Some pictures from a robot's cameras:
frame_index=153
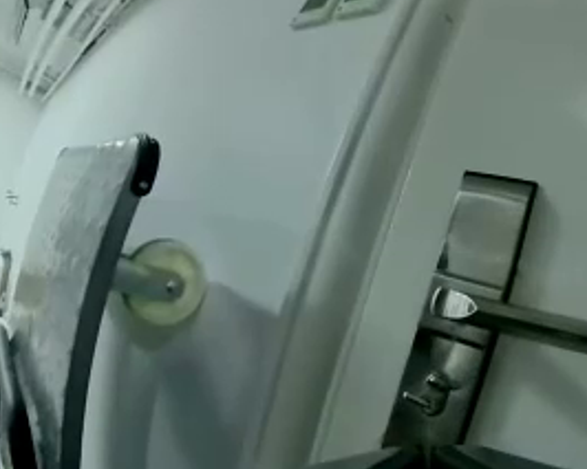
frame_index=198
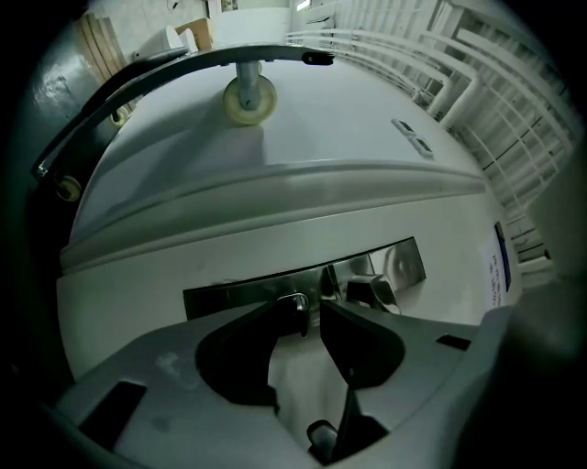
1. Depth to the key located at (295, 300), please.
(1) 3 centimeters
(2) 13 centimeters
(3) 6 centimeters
(2)
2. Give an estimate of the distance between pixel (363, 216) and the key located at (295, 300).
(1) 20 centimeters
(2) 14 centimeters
(2)
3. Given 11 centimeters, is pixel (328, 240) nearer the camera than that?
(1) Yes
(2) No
(2)
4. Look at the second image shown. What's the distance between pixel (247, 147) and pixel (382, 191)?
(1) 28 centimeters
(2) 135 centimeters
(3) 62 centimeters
(1)
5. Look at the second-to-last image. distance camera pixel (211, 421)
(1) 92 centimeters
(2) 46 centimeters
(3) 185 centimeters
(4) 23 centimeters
(2)
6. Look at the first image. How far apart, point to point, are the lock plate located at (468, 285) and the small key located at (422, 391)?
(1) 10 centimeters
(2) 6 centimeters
(1)
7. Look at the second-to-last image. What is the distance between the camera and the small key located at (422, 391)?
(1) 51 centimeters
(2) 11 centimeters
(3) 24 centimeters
(3)
